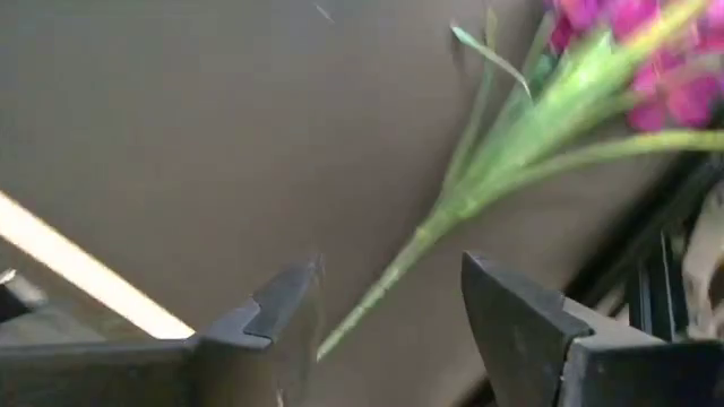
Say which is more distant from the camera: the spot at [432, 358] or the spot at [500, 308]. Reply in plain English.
Between the spot at [500, 308] and the spot at [432, 358], the one that lies farther from the camera is the spot at [432, 358].

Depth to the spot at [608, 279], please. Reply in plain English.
The image puts the spot at [608, 279] at a depth of 21.6 cm.

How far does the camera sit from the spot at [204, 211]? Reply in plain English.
The estimated depth of the spot at [204, 211] from the camera is 22.3 cm.

